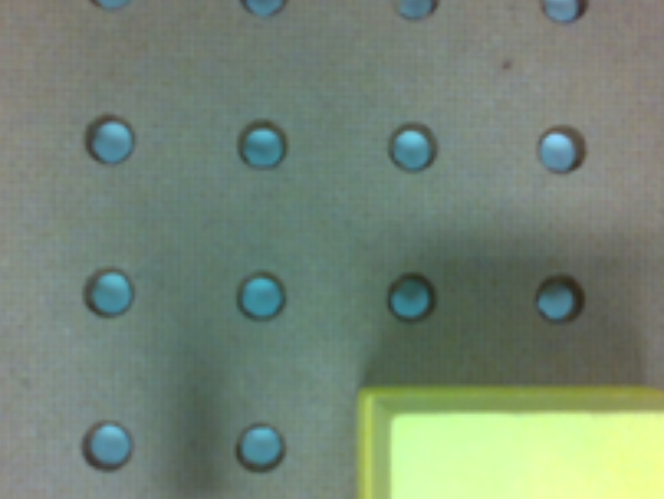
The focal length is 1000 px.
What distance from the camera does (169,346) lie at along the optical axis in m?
0.161

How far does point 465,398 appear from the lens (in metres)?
0.150

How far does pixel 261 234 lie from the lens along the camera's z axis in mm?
163

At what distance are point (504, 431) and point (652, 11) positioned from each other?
0.261 feet

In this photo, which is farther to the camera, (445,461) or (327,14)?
(327,14)

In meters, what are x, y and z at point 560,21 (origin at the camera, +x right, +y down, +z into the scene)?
(0.038, -0.038, 0.171)

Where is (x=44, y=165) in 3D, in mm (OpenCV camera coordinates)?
(-46, -13, 160)

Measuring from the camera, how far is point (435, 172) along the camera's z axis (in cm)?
16.7

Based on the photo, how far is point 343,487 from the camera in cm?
16.3

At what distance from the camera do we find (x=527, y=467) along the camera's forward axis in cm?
13.5

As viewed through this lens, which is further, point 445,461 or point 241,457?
point 241,457

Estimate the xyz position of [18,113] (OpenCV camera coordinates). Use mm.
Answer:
(-50, -22, 160)

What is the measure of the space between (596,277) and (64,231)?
0.286 ft

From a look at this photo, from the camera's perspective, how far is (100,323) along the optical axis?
0.160 m

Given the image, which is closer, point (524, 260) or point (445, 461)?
point (445, 461)

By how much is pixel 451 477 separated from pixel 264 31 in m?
0.077

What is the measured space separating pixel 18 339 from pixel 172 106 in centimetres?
4.5

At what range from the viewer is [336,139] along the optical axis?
0.165 metres

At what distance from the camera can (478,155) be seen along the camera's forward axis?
168mm

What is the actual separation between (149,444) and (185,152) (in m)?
0.048
